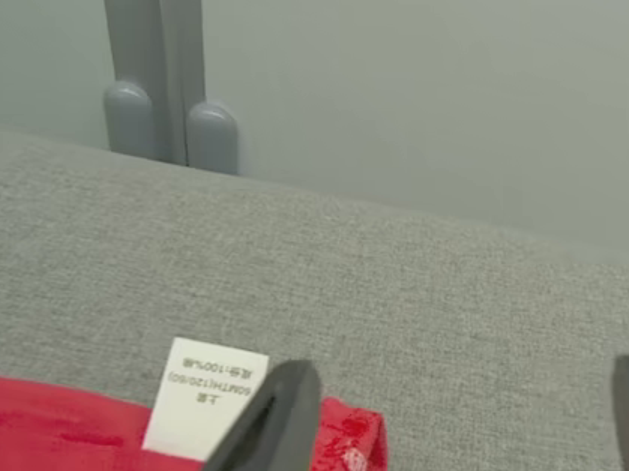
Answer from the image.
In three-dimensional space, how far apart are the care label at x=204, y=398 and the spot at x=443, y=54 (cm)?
Roughly 41.1 centimeters.

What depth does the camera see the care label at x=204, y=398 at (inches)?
It's roughly 8.1 inches from the lens.

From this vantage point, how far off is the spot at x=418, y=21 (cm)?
Approximately 54.7 centimeters.

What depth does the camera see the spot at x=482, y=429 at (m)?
It's 0.223 meters away.

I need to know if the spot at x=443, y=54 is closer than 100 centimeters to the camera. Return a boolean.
true

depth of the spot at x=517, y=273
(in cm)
Depth: 30.0 centimeters.

